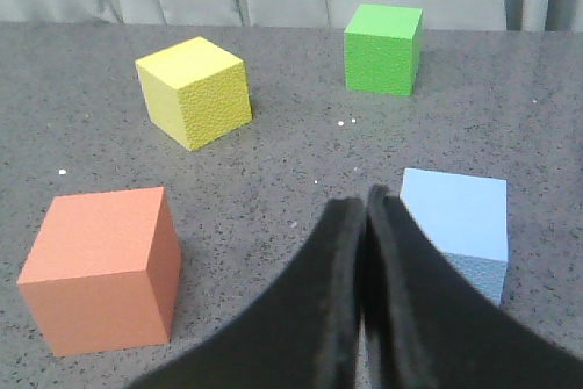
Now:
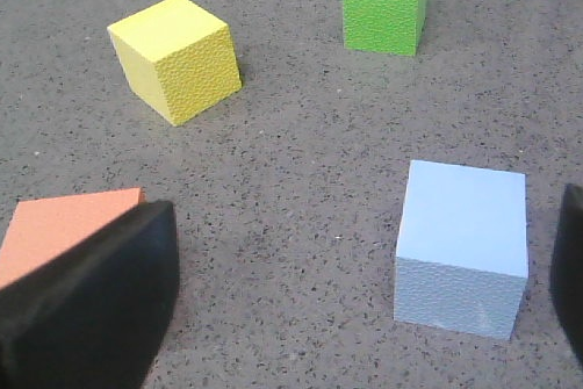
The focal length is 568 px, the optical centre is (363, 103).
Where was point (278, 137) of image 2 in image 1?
[284, 161]
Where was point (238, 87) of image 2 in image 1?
[249, 119]
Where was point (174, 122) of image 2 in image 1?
[190, 147]
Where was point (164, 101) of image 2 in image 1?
[182, 127]
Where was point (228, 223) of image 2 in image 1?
[237, 232]
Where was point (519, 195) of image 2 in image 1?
[501, 196]
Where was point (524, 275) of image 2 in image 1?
[504, 258]
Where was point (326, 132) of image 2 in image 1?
[328, 158]
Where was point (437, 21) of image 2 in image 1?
[430, 68]
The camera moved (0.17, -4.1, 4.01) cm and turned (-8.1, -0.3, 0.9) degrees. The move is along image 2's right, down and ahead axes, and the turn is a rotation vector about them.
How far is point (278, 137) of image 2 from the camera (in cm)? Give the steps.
In image 1: (284, 161)
Lens distortion: small
Without the rotation = (284, 161) rotated by (8.1, 0.3, -0.9) degrees = (288, 82)
Disparity in y = 82 - 137 = -55 px
Pixels from centre = 82 - 103 = -21 px
Depth = (focal length * move down - pixels from centre * move ahead) / disparity = (568 * (-4.1) - (-21) * 4.01) / (-55) = (-2328.8 - (-84.21)) / (-55) = -2244.59 / (-55) = 40.8 cm
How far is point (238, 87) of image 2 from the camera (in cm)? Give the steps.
In image 1: (249, 119)
Lens distortion: small
Without the rotation = (249, 119) rotated by (8.1, 0.3, -0.9) degrees = (251, 40)
Disparity in y = 40 - 87 = -47 px
Pixels from centre = 40 - 103 = -63 px
Depth = (focal length * move down - pixels from centre * move ahead) / disparity = (568 * (-4.1) - (-63) * 4.01) / (-47) = (-2328.8 - (-252.63)) / (-47) = -2076.17 / (-47) = 44.2 cm
